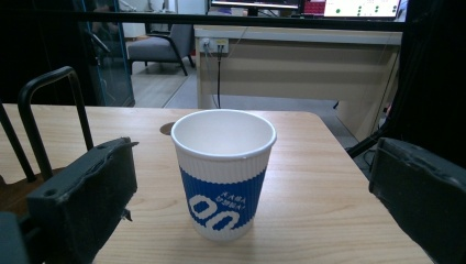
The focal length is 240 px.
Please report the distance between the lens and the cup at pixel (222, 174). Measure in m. 0.157 meters.
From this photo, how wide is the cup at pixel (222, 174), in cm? 6.5 centimeters.
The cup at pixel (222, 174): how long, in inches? 4.3 inches.
